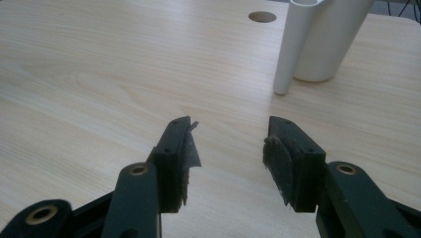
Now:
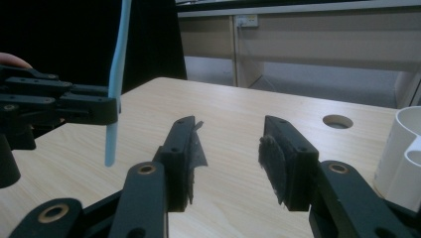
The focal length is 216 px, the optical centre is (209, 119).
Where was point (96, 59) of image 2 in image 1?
out of view
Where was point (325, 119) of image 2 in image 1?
[251, 15]
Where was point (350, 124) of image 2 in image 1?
[274, 18]
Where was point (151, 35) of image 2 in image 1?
out of view
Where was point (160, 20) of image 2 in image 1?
out of view
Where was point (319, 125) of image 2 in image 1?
[243, 20]
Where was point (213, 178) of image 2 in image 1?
[124, 68]
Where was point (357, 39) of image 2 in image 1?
out of view
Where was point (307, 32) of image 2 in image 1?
out of view
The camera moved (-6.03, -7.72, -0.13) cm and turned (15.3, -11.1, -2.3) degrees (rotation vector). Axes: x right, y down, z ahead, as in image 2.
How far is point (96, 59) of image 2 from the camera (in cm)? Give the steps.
In image 1: out of view, so can't triangulate
Estimated depth ≈ 126.4 cm
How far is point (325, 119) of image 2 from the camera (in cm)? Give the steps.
In image 1: (251, 15)
Lens distortion: small
Without the rotation = (251, 15) rotated by (-15.3, 11.1, 2.3) degrees = (294, 78)
Shift in y = 78 - 119 = -41 px
Pixels from centre = 78 - 119 = -41 px
Depth = (focal length × move down - pixels from centre × move ahead) / shift = (216 × (-7.72) - (-41) × (-0.13)) / (-41) = (-1667.52 - 5.33) / (-41) = -1672.85 / (-41) = 40.8 cm
